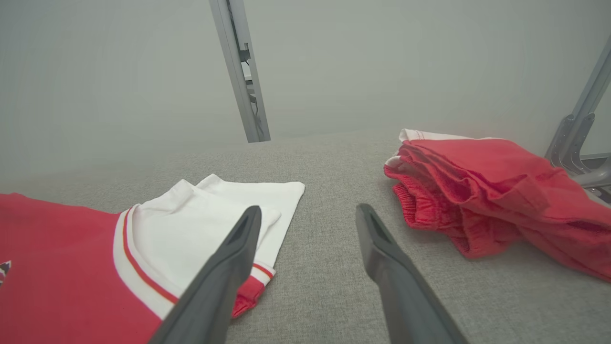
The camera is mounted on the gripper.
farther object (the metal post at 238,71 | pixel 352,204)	The metal post at 238,71.
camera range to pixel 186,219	218 mm.
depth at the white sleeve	219 mm.
